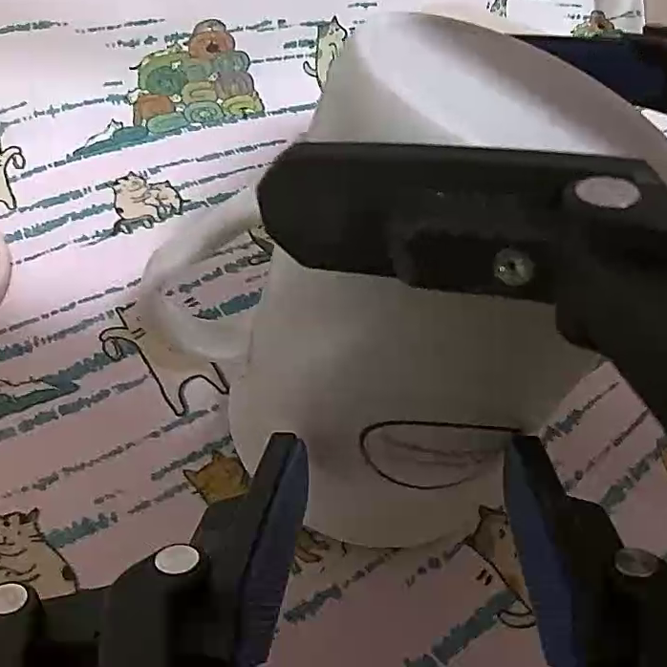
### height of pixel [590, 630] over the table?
It's 82 mm up.

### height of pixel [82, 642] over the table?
It's 67 mm up.

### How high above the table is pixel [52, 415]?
Its height is 0 mm.

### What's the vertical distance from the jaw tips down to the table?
The tips are 41 mm up.

